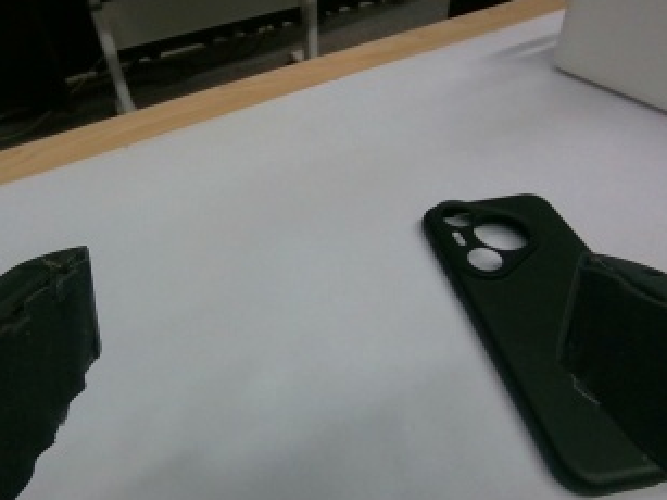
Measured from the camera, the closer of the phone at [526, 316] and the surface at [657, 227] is the phone at [526, 316].
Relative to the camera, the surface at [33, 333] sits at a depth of 2.6 in.
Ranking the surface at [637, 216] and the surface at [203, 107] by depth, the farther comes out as the surface at [203, 107].
